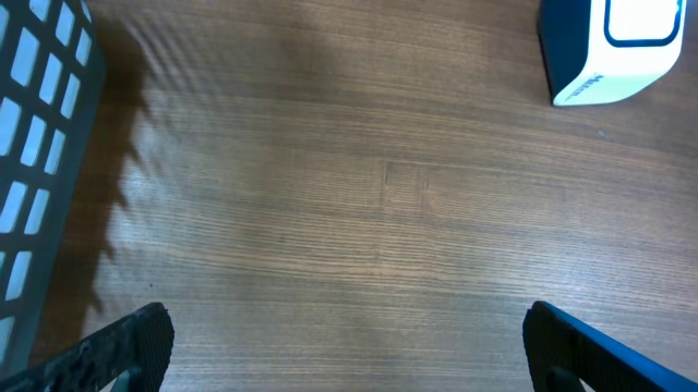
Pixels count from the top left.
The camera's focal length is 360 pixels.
Is the white barcode scanner beyond where the jaws end up after a 50 cm advance along their pointing direction? No.
How far do you have to raise or lower the gripper, in its own frame, to point straight at the white barcode scanner? Measure in centimetres. Up: 6 cm.
How far to the left or right of where the gripper is pointing is the white barcode scanner? Measure in centimetres. Right: 20 cm.
In the gripper frame, what is the left/right and up/down move toward the grey plastic basket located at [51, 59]? Measure in centimetres. Left: 17 cm, then up: 6 cm.
How far must the end effector move forward until its tips are level with the grey plastic basket? Measure in centimetres. 14 cm.
